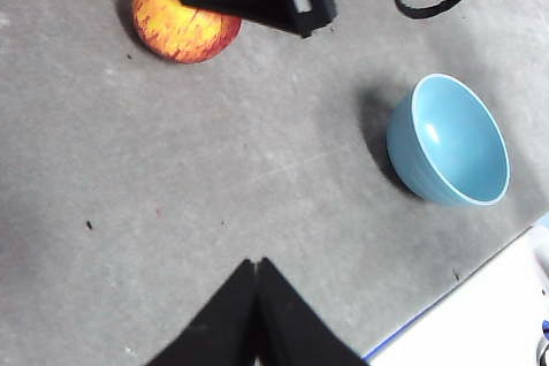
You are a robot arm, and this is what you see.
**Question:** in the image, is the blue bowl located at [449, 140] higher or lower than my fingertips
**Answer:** higher

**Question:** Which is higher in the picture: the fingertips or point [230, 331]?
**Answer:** the fingertips

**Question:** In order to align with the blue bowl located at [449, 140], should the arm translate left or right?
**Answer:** right

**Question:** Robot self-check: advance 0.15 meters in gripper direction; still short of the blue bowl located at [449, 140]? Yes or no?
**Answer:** yes

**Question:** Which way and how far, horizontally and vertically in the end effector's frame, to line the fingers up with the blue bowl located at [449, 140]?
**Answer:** right: 0.185 meters, then down: 0.102 meters

